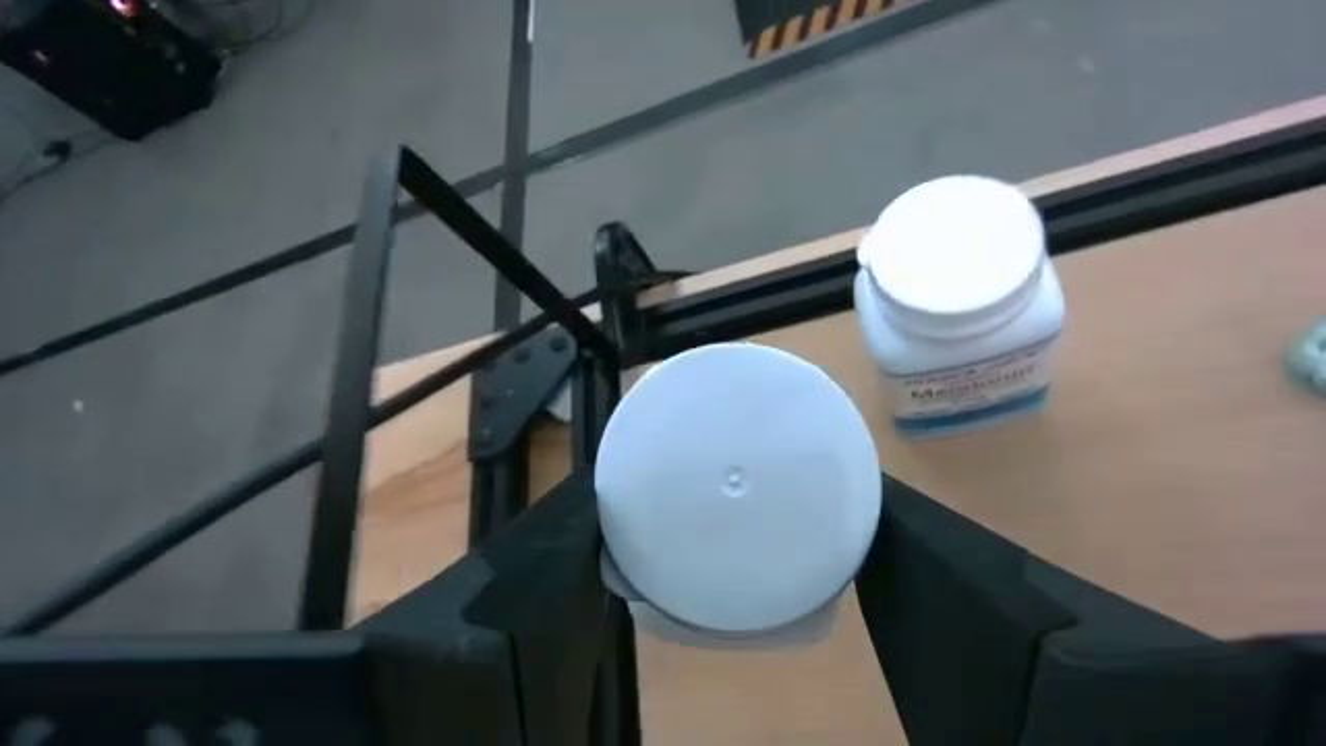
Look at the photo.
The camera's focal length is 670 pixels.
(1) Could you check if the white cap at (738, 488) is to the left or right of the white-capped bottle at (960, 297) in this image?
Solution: left
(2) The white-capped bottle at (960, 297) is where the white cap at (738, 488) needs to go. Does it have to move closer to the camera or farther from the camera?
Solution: farther
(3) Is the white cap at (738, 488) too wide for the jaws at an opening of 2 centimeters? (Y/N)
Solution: Y
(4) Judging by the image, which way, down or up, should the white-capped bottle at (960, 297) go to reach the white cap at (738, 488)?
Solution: down
